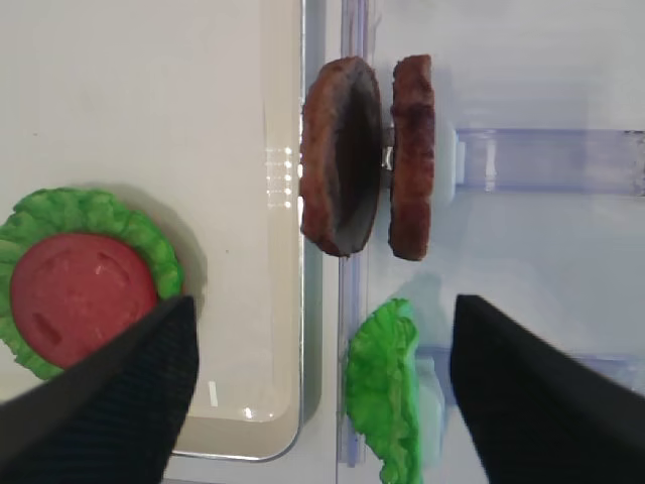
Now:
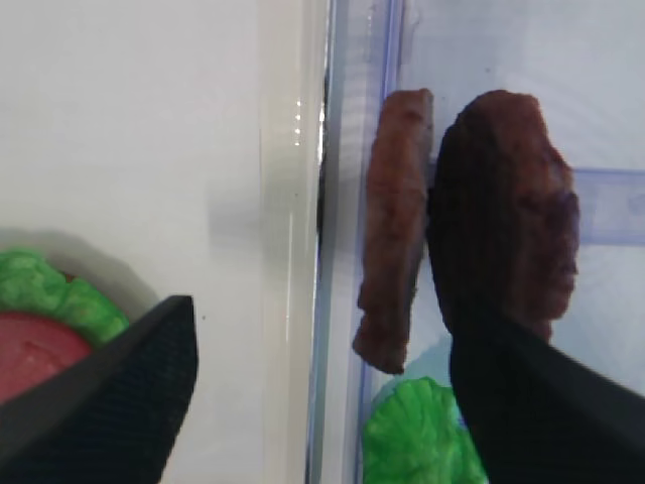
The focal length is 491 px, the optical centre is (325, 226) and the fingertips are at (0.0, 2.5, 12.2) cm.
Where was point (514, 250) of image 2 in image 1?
[395, 147]
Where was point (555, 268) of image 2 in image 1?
[416, 154]
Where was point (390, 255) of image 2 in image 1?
[312, 153]
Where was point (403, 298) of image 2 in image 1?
[324, 184]
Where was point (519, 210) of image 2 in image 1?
[394, 118]
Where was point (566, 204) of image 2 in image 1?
[422, 110]
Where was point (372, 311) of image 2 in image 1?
[305, 196]
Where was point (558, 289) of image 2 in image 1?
[422, 170]
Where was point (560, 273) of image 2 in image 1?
[420, 158]
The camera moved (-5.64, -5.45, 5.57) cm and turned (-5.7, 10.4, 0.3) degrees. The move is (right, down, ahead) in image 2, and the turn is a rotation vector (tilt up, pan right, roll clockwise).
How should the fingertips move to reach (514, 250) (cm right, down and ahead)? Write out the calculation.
In image 1: (395, 147)
Lens distortion: small
With the camera's turn undone = (395, 147) rotated by (5.7, -10.4, -0.3) degrees = (305, 97)
Parallax in x = 305 − 514 = -209 px
Pixels from centre = 305 − 325 = -20 px
Depth = (focal length × move right − pixels from centre × move ahead) ÷ parallax = (491 × (-5.64) − (-20) × 5.57) ÷ (-209) = (-2769.24 − (-111.4)) ÷ (-209) = -2657.84 ÷ (-209) = 12.7 cm
Right of the camera = (x − centre x) × depth ÷ focal length = (514 − 325) × 12.7 ÷ 491 = 4.9 cm
Down from the camera = (y − centre y) × depth ÷ focal length = (250 − 226) × 12.7 ÷ 491 = 0.6 cm
From the fingertips = (right, down, depth) − fingertips = (4.9, 0.6, 12.7) − (0.0, 2.5, 12.2) = (4.9, -1.9, 0.5) cm
Would the fingertips close on that exact spot? maybe
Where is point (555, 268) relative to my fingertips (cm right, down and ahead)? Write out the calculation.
In image 1: (416, 154)
Lens distortion: small
With the camera's turn undone = (416, 154) rotated by (5.7, -10.4, -0.3) degrees = (326, 104)
Parallax in x = 326 − 555 = -229 px
Pixels from centre = 326 − 325 = 1 px
Depth = (focal length × move right − pixels from centre × move ahead) ÷ parallax = (491 × (-5.64) − 1 × 5.57) ÷ (-229) = (-2769.24 − 5.57) ÷ (-229) = -2774.81 ÷ (-229) = 12.1 cm
Right of the camera = (x − centre x) × depth ÷ focal length = (555 − 325) × 12.1 ÷ 491 = 5.7 cm
Down from the camera = (y − centre y) × depth ÷ focal length = (268 − 226) × 12.1 ÷ 491 = 1.0 cm
From the fingertips = (right, down, depth) − fingertips = (5.7, 1.0, 12.1) − (0.0, 2.5, 12.2) = (5.7, -1.5, -0.1) cm
Would the fingertips close on that exact spot? no
